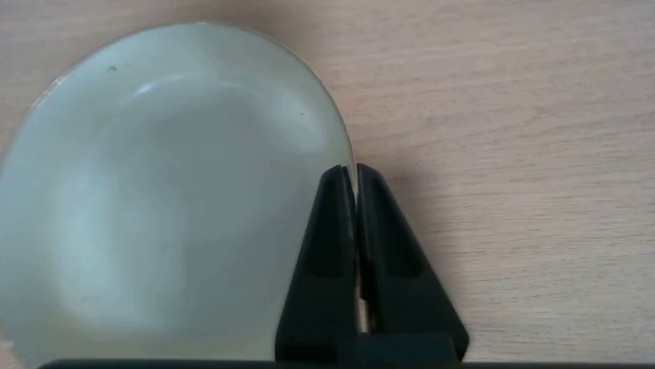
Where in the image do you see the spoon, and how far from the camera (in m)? I don't see any spoon in this image.
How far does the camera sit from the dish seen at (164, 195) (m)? Maybe 0.156m.
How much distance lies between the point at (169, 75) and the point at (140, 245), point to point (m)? Estimated: 0.079m.
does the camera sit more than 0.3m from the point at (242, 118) No
